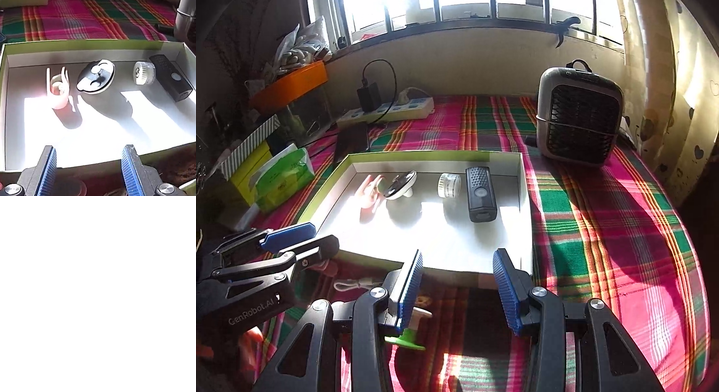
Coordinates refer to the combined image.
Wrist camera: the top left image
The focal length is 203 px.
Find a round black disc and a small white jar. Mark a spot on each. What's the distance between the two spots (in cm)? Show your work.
Round black disc: at (96, 76), depth ≈ 21.4 cm
Small white jar: at (144, 72), depth ≈ 22.0 cm
Difference across the image ≈ 5.5 cm
Depth difference = 22.0 − 21.4 = 0.6 cm
Total distance = √(difference across the image² + depth difference²) = √(5.5² + 0.6²) = 5.5 cm
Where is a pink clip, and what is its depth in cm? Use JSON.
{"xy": [58, 88], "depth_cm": 20.4}
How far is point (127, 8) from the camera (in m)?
0.400
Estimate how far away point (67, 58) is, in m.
0.239
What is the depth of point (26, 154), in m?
0.163
